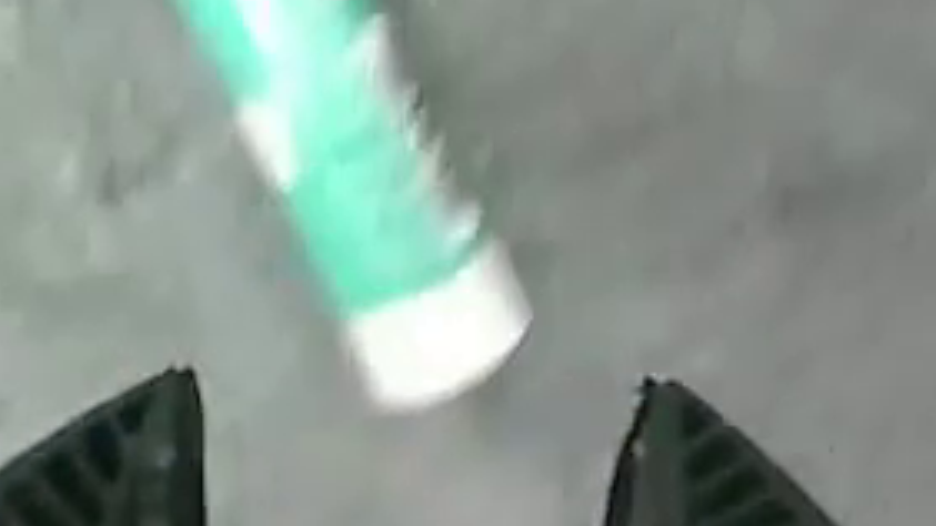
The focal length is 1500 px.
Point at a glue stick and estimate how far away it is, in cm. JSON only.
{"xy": [304, 54], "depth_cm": 17.7}
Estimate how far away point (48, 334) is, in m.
0.190
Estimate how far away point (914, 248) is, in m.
0.203
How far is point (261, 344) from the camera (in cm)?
19.3
